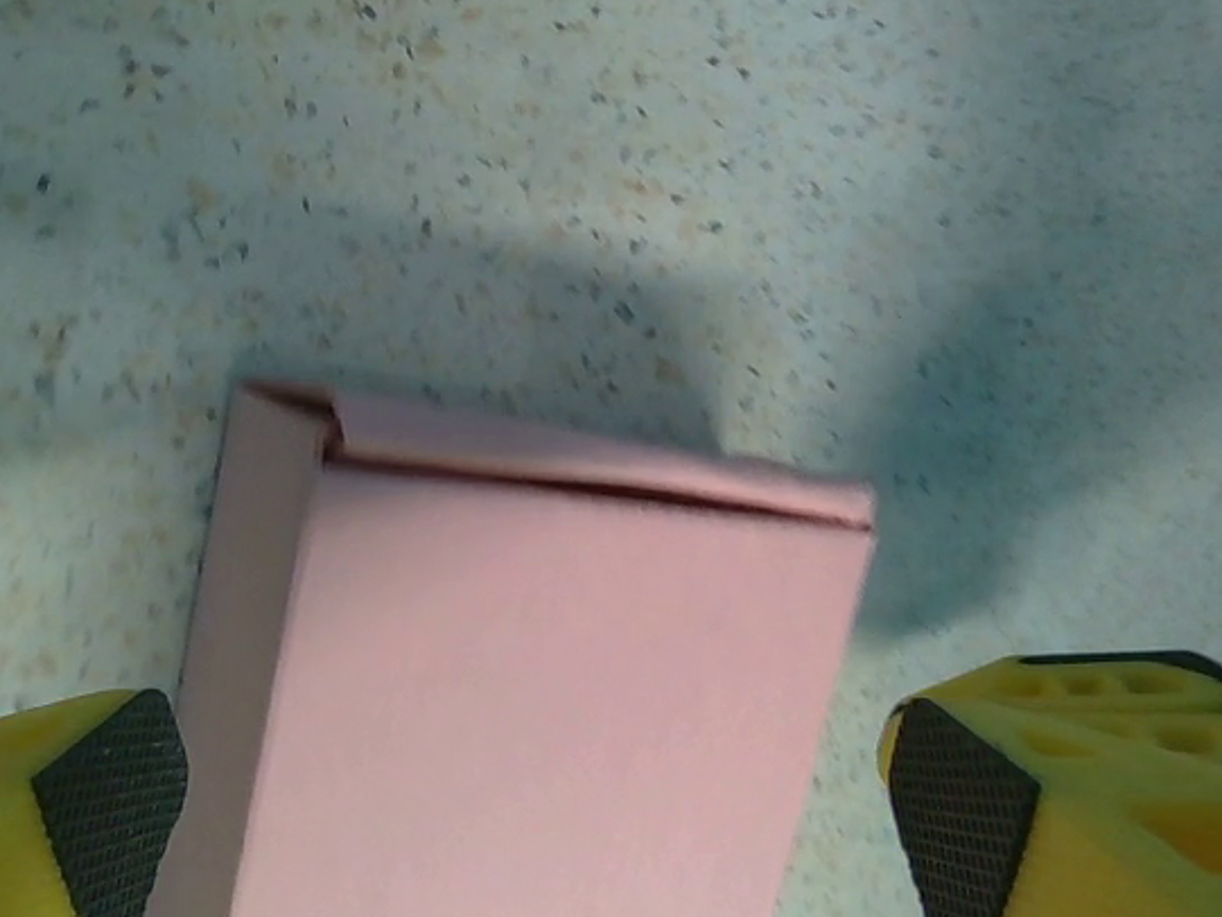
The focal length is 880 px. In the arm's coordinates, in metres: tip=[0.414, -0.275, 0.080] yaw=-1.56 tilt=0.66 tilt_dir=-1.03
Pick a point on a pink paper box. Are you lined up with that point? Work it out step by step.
Pink paper box: pixel (509, 676)
Going straight down, the gripper lands at: (436, 663)
Offset right in the picture ≈ 0.011 m
Offset up in the picture ≈ -0.004 m
Picture right, in the arm's axes = (cos(yaw), sin(yaw)) = (cos(-1.56), sin(-1.56)) = (0.011, -1.000)
Picture up, in the arm's axes = (-sin(yaw), cos(yaw)) = (1.000, 0.011)
Move = offset right × picture right + offset up × picture up = 0.011 × (0.011, -1.000) + (-0.004) × (1.000, 0.011) = (-0.004, -0.011) m
Goal = tip + move = (0.414, -0.275) + (-0.004, -0.011) = (0.410, -0.286) m
Length of the move = √((-0.004)² + (-0.011)²) = 0.012 m
Lined up (within 0.02 m)? 0.012 < 0.02, so yes
